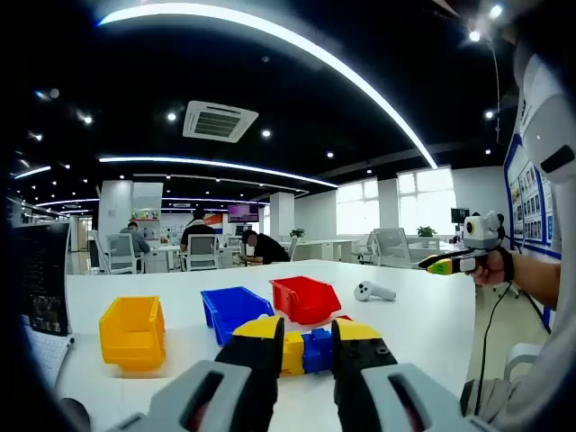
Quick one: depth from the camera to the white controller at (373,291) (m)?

0.54

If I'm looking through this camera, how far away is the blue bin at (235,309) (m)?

0.42

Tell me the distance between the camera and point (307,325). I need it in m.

0.40

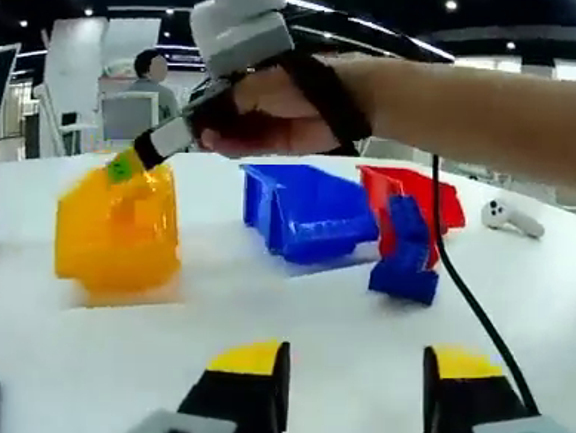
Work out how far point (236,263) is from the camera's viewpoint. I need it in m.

0.32

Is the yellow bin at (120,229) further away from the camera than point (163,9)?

Nope

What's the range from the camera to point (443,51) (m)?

4.35

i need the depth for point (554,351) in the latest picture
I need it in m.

0.17

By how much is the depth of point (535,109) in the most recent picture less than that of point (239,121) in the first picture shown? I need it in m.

2.00

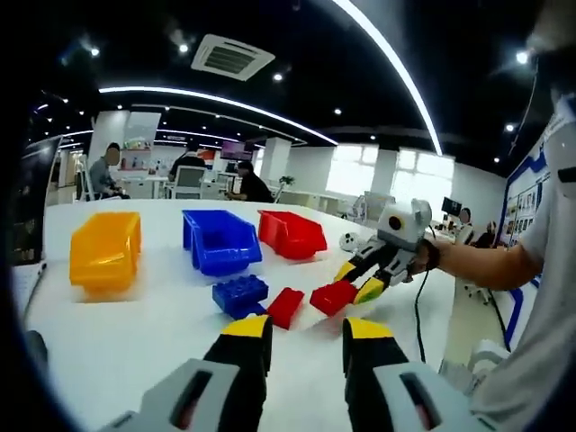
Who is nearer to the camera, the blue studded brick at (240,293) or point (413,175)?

blue studded brick at (240,293)

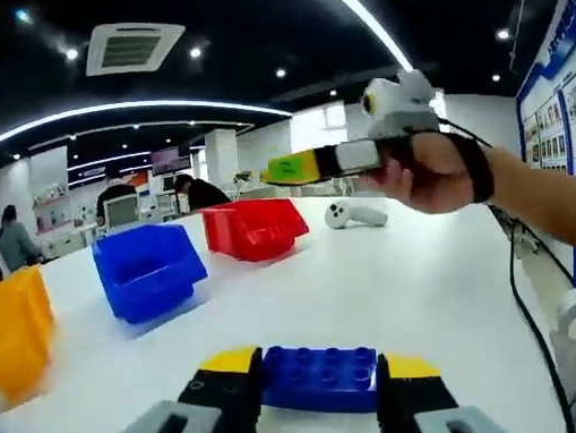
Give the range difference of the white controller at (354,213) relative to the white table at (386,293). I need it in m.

0.28

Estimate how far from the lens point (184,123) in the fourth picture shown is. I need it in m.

4.68

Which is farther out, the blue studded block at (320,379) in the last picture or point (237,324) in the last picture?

point (237,324) in the last picture

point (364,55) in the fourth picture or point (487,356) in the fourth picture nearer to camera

point (487,356) in the fourth picture

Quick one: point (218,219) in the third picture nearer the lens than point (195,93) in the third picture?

Yep

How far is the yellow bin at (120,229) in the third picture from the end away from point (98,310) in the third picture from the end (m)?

0.07

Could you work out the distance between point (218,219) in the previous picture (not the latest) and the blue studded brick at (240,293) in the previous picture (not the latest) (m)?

0.26

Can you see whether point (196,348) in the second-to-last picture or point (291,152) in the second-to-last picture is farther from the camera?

point (291,152) in the second-to-last picture

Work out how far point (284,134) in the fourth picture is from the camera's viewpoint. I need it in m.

5.40

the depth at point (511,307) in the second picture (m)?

0.24

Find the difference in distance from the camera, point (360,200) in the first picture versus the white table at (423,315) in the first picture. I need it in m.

4.82

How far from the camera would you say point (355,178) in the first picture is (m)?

5.18

